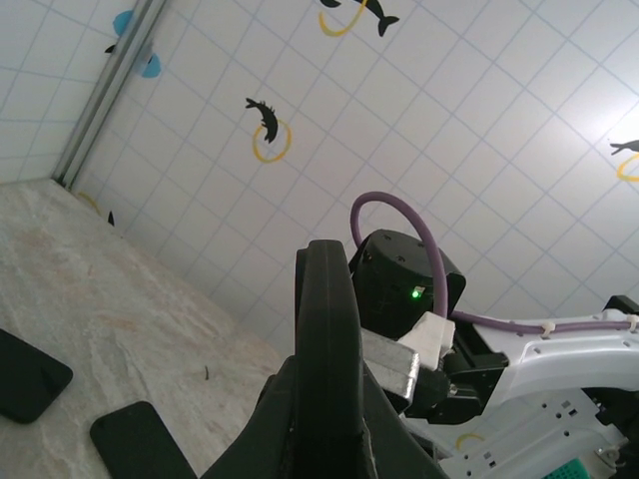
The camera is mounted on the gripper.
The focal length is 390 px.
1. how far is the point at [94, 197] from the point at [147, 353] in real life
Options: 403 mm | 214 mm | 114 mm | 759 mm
403 mm
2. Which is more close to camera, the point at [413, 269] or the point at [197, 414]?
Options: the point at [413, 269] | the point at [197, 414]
the point at [413, 269]
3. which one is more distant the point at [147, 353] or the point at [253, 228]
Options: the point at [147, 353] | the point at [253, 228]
the point at [253, 228]
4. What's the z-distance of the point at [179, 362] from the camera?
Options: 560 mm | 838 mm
560 mm
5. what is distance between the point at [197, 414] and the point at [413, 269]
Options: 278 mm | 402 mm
402 mm
